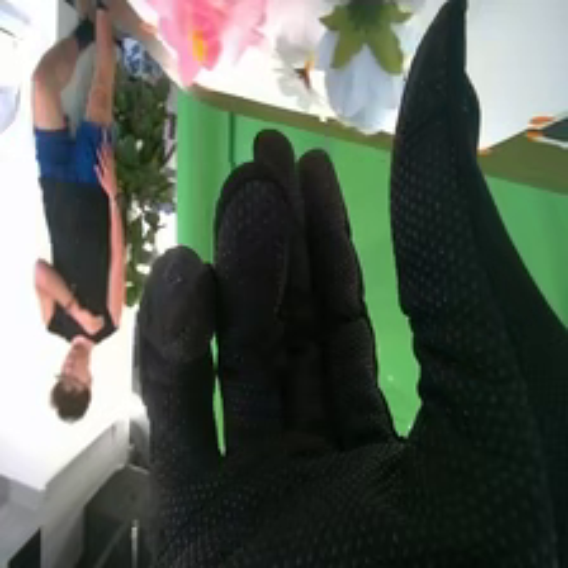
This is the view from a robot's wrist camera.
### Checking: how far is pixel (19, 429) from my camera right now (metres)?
2.4 m

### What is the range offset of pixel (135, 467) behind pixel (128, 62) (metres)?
0.8 m

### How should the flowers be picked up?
Grip them gently so the petals don't get crushed or pulled off.

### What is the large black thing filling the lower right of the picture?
A black gloved hand or hand-like gripper

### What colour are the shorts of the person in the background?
The person's shorts are blue.

